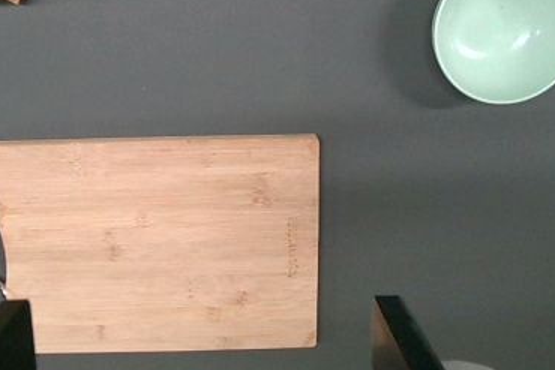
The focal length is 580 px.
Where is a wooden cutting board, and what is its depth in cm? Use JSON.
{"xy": [155, 243], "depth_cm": 60.0}
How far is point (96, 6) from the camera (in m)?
0.556
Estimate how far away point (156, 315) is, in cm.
62.1
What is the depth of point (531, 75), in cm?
53.8
